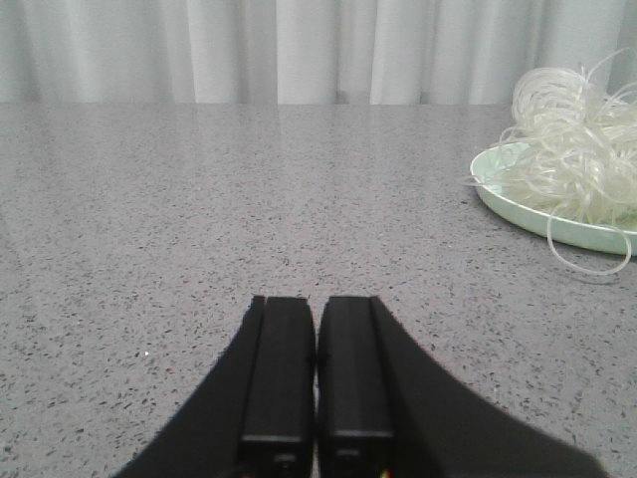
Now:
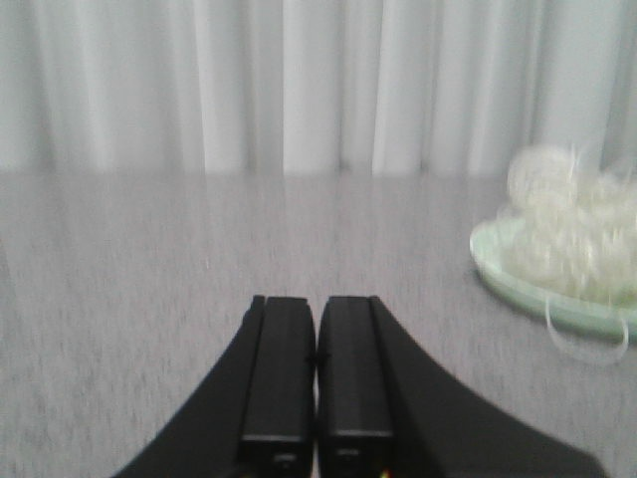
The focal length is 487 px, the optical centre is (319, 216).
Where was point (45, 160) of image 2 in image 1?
[28, 91]
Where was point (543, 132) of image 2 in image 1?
[549, 59]
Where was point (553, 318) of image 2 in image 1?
[554, 236]
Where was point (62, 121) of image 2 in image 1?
[43, 49]
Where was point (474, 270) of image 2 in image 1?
[473, 195]
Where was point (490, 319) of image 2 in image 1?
[489, 240]
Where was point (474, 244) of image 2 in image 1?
[474, 169]
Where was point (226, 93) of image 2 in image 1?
[215, 16]
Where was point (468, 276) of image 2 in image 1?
[467, 198]
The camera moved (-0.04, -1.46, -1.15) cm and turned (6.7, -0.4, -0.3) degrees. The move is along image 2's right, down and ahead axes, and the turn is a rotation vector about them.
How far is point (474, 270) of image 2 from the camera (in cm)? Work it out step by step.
Match in image 1: (473, 195)
Lens distortion: small
Without the rotation = (473, 195) rotated by (-6.7, 0.4, 0.3) degrees = (477, 253)
Disparity in y = 253 - 270 = -17 px
Pixels from centre = 253 - 216 = 37 px
Depth = (focal length * move down - pixels from centre * move ahead) / disparity = (487 * (-1.46) - 37 * (-1.15)) / (-17) = (-711.02 - (-42.55)) / (-17) = -668.47 / (-17) = 39.3 cm
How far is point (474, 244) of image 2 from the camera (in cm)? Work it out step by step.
Match in image 1: (474, 169)
Lens distortion: small
Without the rotation = (474, 169) rotated by (-6.7, 0.4, 0.3) degrees = (477, 227)
Disparity in y = 227 - 244 = -17 px
Pixels from centre = 227 - 216 = 11 px
Depth = (focal length * move down - pixels from centre * move ahead) / disparity = (487 * (-1.46) - 11 * (-1.15)) / (-17) = (-711.02 - (-12.65)) / (-17) = -698.37 / (-17) = 41.1 cm
